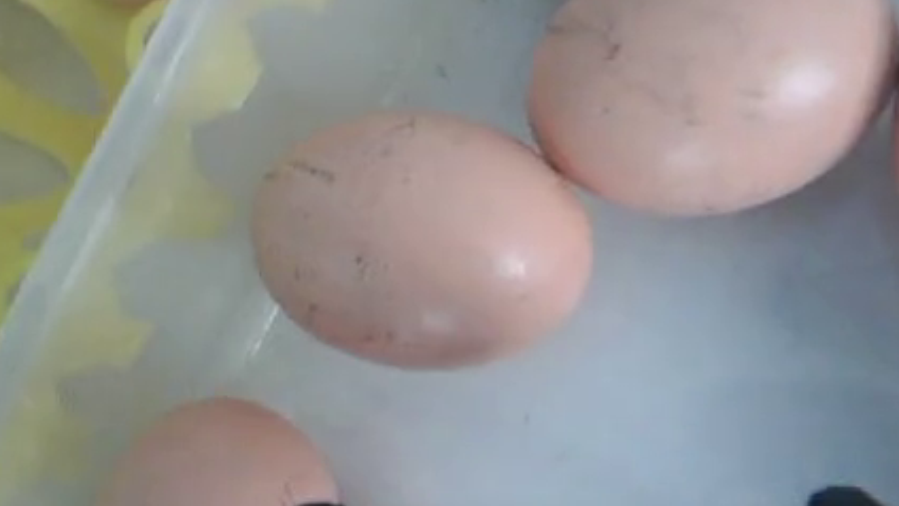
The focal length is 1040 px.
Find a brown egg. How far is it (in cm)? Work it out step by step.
Location: (423, 243)
Endpoints: (253, 240), (589, 240)
Size in pixels = 589 - 253 = 336 px
Actual size ≈ 5.4 cm
Depth = focal length × actual size / size in pixels = 1040 × 5.4 / 336 = 16.7 cm
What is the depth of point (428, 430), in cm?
20.0
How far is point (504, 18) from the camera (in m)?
0.204
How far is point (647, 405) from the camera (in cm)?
19.1
